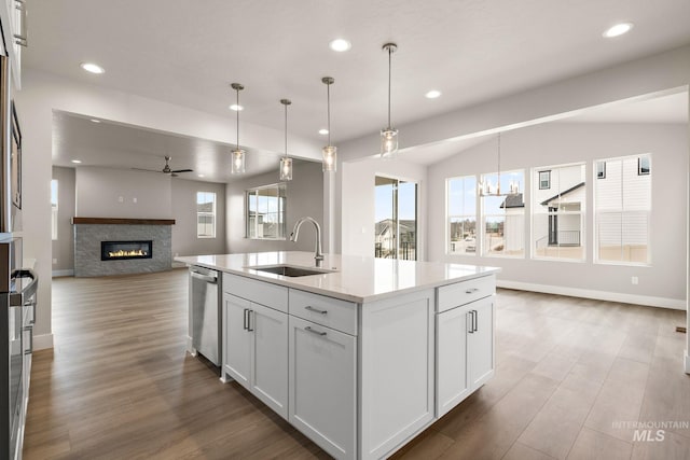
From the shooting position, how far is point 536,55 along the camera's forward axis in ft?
9.56

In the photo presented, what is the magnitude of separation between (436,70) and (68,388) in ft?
13.1

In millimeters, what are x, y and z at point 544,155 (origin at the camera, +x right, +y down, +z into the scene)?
(3629, -1350, 6133)

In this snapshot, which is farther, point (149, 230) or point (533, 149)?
point (149, 230)

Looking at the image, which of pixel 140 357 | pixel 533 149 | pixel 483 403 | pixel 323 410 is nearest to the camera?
pixel 323 410

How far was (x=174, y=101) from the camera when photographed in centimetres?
401

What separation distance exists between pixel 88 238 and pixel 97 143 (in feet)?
10.1

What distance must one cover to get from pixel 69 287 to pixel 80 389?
519 centimetres

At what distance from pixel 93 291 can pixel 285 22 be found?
235 inches

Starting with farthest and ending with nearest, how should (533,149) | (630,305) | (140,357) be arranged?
(533,149) → (630,305) → (140,357)

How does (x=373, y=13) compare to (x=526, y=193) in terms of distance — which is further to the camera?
(x=526, y=193)

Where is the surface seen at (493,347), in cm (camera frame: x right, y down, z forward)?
(106, 84, 242)

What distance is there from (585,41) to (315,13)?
7.05ft

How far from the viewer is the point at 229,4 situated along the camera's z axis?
2291 mm

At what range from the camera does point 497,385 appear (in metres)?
2.51

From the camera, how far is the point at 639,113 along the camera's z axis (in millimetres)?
4699

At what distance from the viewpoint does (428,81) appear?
3.46m

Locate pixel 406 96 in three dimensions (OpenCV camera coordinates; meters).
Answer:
(0.71, -1.52, 3.85)

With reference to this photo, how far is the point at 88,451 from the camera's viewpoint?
1757 mm

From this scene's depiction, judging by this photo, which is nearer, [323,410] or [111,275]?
[323,410]

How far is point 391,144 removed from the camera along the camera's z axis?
8.98 feet

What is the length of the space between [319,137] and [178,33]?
10.2ft

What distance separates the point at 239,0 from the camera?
7.36 ft
